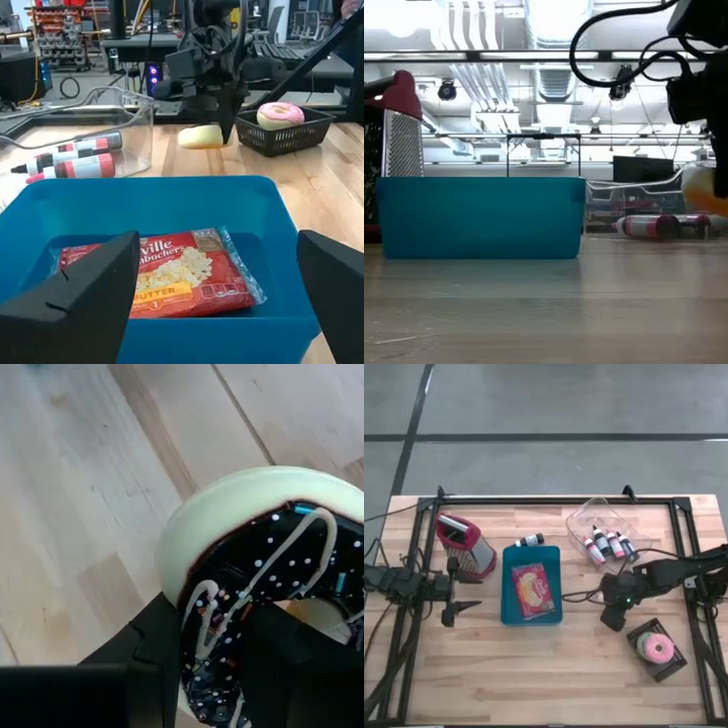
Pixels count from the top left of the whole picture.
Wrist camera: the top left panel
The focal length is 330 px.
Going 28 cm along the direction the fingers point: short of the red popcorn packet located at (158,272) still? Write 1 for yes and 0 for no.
0
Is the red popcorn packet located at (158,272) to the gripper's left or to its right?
left
